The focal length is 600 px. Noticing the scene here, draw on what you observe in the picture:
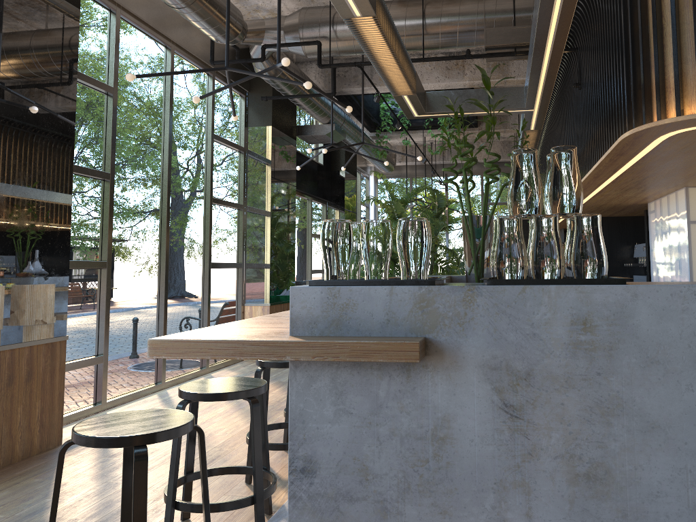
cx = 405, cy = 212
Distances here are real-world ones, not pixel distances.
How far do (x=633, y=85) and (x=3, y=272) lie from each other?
4.14 metres

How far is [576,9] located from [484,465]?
4.46m

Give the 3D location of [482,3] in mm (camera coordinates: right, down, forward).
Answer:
(763, -2071, 5981)

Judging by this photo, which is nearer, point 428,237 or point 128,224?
point 428,237

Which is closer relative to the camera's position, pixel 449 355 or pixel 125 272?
pixel 449 355

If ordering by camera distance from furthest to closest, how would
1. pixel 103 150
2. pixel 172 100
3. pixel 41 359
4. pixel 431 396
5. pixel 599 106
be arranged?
pixel 172 100
pixel 103 150
pixel 599 106
pixel 41 359
pixel 431 396

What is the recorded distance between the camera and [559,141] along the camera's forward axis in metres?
8.03

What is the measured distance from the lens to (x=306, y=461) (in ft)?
5.94

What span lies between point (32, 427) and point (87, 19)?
347 centimetres

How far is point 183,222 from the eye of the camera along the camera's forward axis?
22.8 feet

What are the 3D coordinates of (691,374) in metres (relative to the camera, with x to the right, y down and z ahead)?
(0.79, 0.44, 1.66)

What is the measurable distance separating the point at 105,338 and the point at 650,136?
4.85 m

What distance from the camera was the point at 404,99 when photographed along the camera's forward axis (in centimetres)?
418

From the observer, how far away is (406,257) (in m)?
1.85

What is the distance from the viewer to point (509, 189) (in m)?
1.87

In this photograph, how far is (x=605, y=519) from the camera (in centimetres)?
166

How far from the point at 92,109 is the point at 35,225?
1.65 meters

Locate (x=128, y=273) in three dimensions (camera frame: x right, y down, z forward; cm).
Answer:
(-272, 60, 593)

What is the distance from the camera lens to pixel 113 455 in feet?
13.5

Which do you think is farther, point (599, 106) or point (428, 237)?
point (599, 106)

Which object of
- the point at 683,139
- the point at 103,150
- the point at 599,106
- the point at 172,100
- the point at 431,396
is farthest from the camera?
the point at 172,100

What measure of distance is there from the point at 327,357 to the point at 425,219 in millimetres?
506

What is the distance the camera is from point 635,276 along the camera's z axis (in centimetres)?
909
